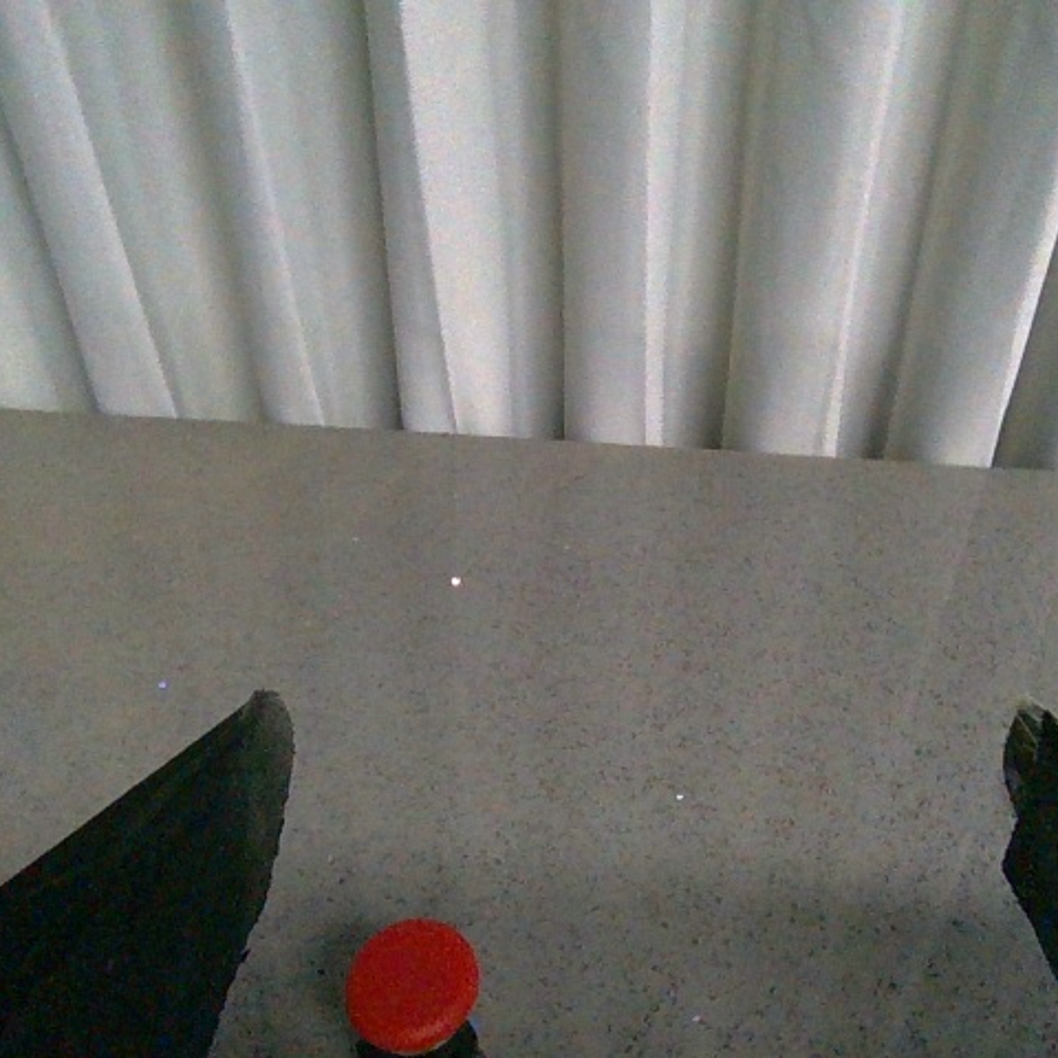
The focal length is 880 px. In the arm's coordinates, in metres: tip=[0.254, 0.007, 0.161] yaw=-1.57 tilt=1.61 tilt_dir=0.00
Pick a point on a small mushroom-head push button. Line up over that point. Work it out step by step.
Small mushroom-head push button: pixel (413, 984)
Where the gripper would land: below the picture
Offset right in the picture ≈ -0.047 m
Offset up in the picture ≈ 0.078 m
Picture right, in the arm's axes = (cos(yaw), sin(yaw)) = (cos(-1.57), sin(-1.57)) = (0.001, -1.000)
Picture up, in the arm's axes = (-sin(yaw), cos(yaw)) = (1.000, 0.001)
Move = offset right * picture right + offset up * picture up = -0.047 * (0.001, -1.000) + 0.078 * (1.000, 0.001) = (0.078, 0.047) m
Target = tip + move = (0.254, 0.007) + (0.078, 0.047) = (0.332, 0.054) m
Length of the move = sqrt(0.078^2 + 0.047^2) = 0.091 m
Already lined up (within 0.02 m)? 0.091 >= 0.02, so no
